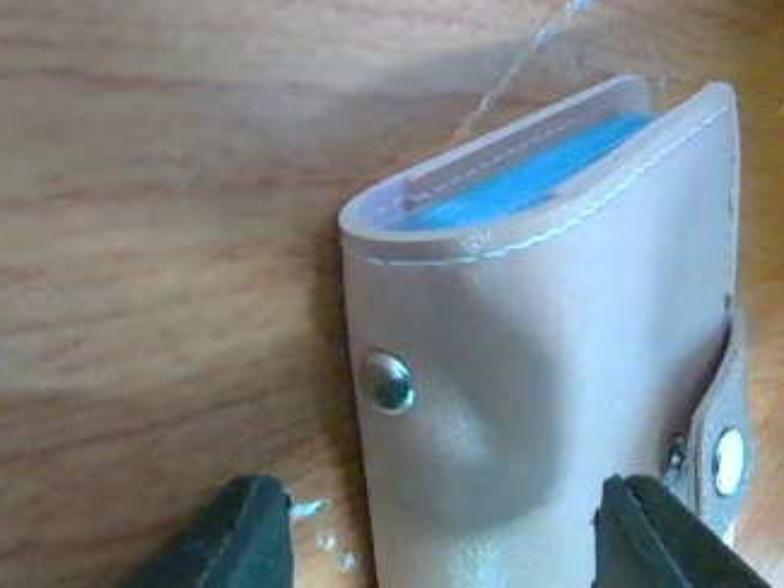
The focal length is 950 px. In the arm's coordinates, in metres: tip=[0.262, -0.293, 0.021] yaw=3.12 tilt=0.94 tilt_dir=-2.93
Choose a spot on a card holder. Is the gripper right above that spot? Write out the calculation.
Card holder: at (546, 326)
Where the gripper would land: (378, 509)
Error right in the image ~ 0.013 m
Error up in the image ~ 0.020 m
Image right, in the arm's axes = (cos(yaw), sin(yaw)) = (cos(3.12), sin(3.12)) = (-1.000, 0.022)
Image up, in the arm's axes = (-sin(yaw), cos(yaw)) = (-0.022, -1.000)
Move = error right * image right + error up * image up = 0.013 * (-1.000, 0.022) + 0.020 * (-0.022, -1.000) = (-0.013, -0.020) m
New position = tip + move = (0.262, -0.293) + (-0.013, -0.020) = (0.249, -0.313) m
Length of the move = sqrt((-0.013)**2 + (-0.020)**2) = 0.024 m
Lined up (within 0.02 m)? 0.024 >= 0.02, so no
